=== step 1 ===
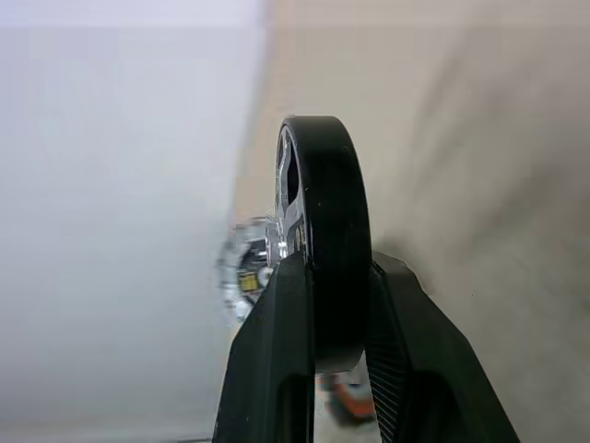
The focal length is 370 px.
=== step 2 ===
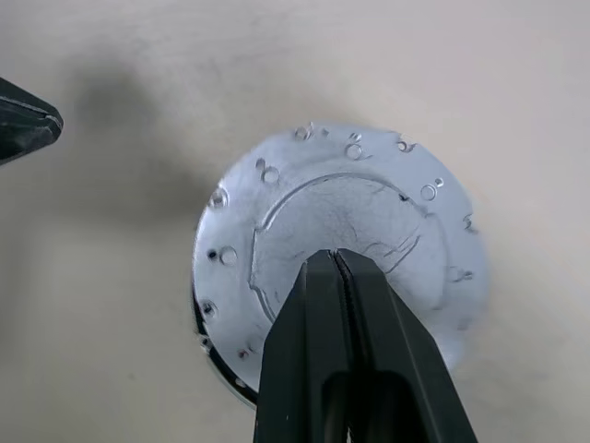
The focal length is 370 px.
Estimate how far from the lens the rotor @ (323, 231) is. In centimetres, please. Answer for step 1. 7.7 cm
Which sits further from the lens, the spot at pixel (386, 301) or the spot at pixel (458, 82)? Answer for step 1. the spot at pixel (458, 82)
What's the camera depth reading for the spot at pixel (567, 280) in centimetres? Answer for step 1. 11.3 cm
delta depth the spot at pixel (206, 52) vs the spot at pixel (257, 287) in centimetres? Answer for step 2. 9.7 cm
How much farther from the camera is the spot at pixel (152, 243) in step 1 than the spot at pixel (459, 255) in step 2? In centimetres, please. 69.4 cm
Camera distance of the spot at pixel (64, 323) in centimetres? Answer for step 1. 84.2 cm
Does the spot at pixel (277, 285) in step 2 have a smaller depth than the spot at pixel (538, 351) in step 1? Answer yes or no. yes
